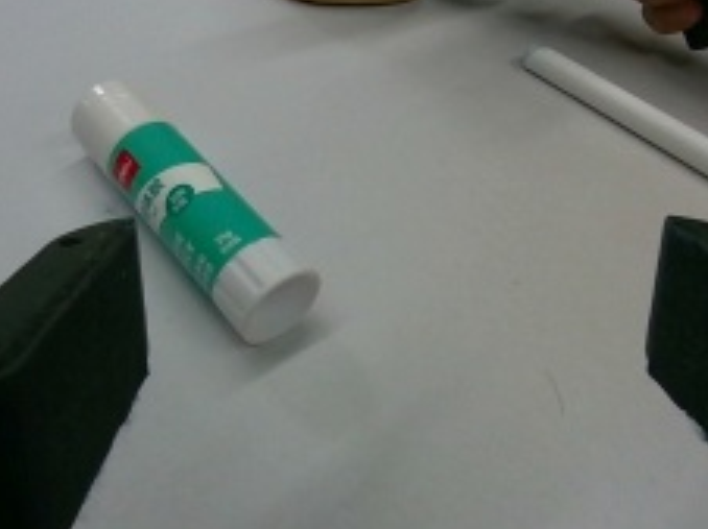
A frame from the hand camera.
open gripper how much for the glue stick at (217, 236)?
about 2.3 cm

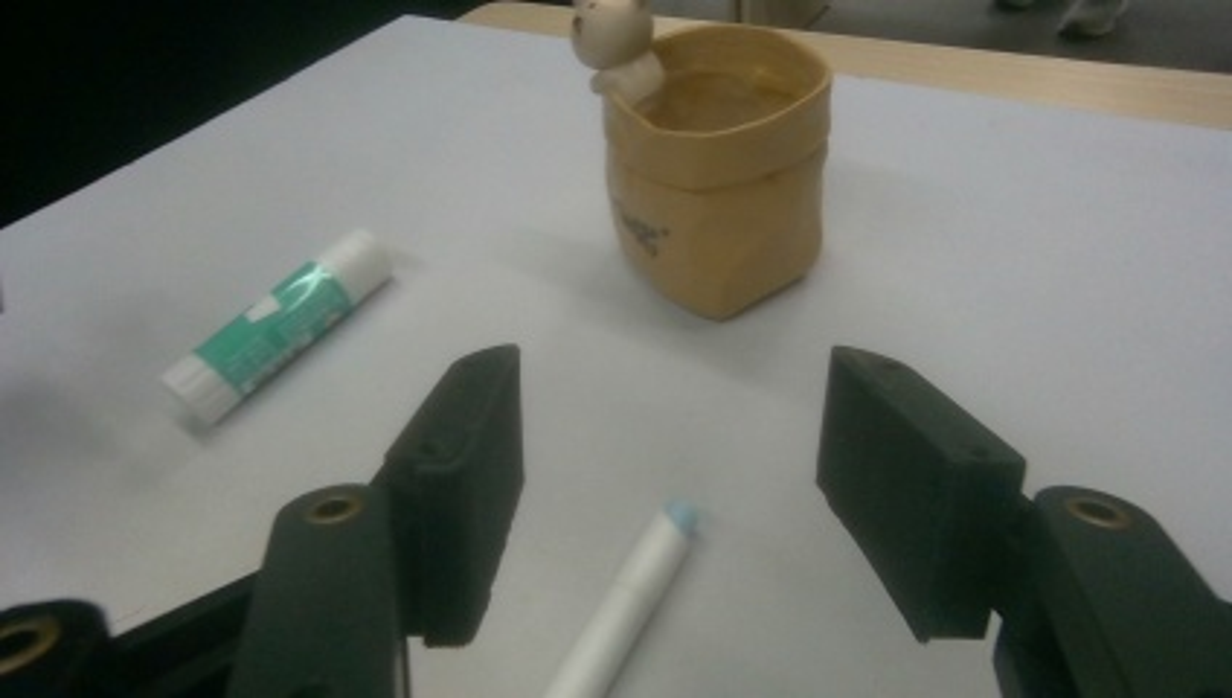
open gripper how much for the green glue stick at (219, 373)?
about 2.4 cm

